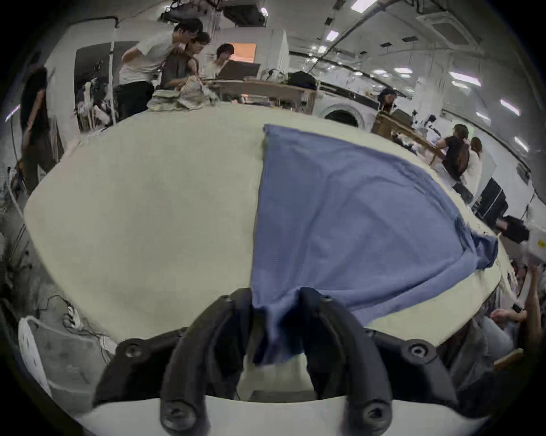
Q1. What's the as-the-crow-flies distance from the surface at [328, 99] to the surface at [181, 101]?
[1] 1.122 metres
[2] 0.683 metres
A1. 1

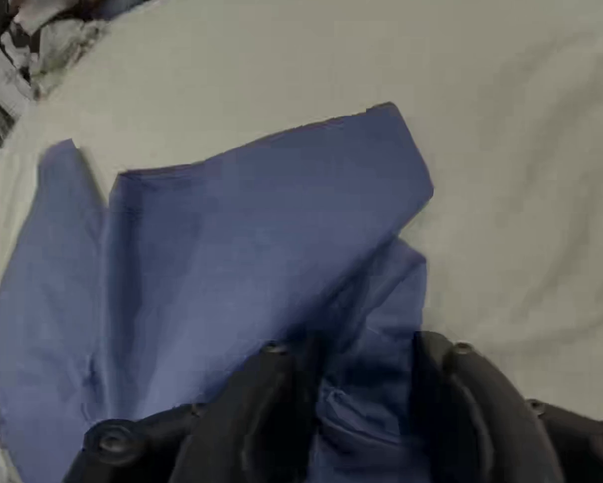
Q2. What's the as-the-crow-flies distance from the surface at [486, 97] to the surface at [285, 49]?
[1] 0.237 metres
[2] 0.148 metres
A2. 2

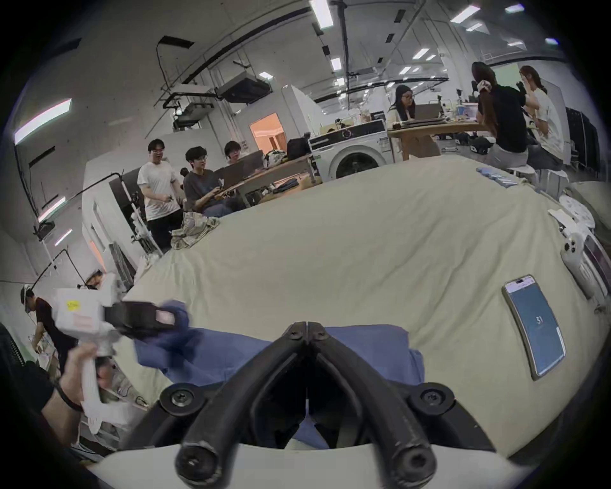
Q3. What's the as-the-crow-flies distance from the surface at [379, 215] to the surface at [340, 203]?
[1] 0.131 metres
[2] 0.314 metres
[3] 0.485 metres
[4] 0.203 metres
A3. 4

